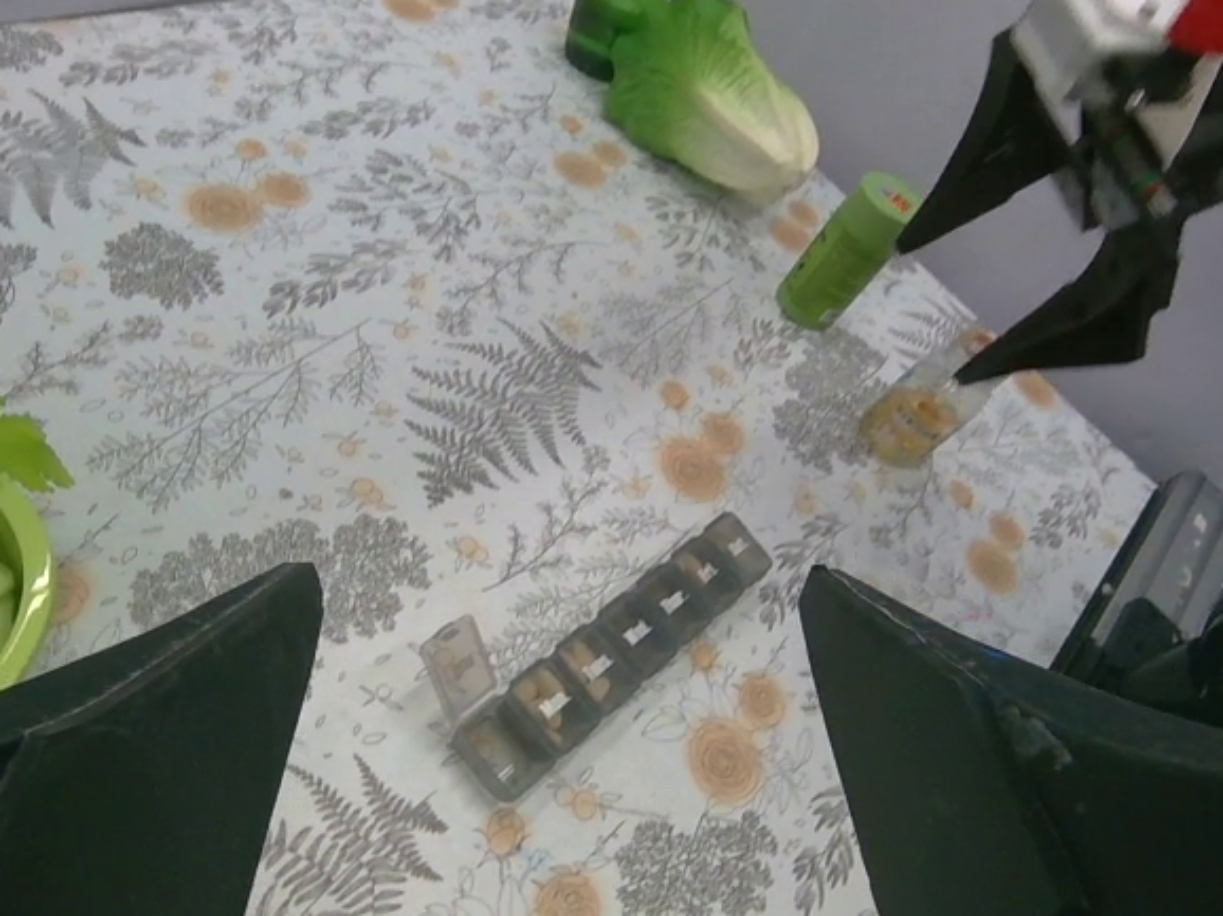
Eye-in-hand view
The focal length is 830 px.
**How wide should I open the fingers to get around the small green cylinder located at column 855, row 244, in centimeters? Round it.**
5 centimeters

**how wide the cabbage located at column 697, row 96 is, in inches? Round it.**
4 inches

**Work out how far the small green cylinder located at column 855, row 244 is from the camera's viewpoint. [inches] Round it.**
22 inches

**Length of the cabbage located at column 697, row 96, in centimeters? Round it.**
16 centimeters

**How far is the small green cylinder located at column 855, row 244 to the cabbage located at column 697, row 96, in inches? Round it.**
6 inches

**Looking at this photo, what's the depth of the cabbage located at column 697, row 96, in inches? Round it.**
24 inches

